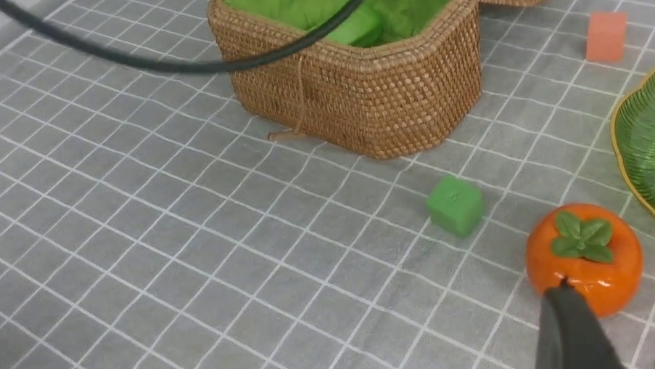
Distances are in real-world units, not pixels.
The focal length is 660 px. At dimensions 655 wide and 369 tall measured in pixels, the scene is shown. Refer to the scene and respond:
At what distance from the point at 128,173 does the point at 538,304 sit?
43.9 cm

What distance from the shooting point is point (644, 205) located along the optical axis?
0.494m

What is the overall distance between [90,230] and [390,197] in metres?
0.299

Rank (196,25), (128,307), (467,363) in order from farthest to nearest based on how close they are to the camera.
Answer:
(196,25) > (128,307) > (467,363)

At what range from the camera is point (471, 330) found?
50.0cm

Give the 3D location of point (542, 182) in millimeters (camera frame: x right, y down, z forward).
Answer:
(192, -2, 579)

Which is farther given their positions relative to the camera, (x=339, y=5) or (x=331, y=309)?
(x=339, y=5)

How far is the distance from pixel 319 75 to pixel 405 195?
13.5 cm

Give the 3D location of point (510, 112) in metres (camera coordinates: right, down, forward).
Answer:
(0.182, -0.071, 0.646)

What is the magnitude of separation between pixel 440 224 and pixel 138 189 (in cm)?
31.7

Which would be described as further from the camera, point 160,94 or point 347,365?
point 160,94

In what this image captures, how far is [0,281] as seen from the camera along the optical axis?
64.5 centimetres

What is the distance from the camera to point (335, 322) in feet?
1.742

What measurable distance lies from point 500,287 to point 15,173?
1.780 feet

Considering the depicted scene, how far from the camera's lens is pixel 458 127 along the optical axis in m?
0.647

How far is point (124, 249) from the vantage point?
0.638 m

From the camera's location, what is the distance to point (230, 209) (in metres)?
0.642

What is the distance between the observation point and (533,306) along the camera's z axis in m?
0.501

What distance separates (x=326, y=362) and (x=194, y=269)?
0.532 ft

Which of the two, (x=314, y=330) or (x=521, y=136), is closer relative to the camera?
(x=314, y=330)

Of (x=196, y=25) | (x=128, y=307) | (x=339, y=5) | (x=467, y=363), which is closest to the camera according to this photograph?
(x=467, y=363)

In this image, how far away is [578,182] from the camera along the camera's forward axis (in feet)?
1.871

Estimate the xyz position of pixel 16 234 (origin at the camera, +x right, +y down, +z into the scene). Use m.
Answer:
(-0.312, 0.050, 0.685)
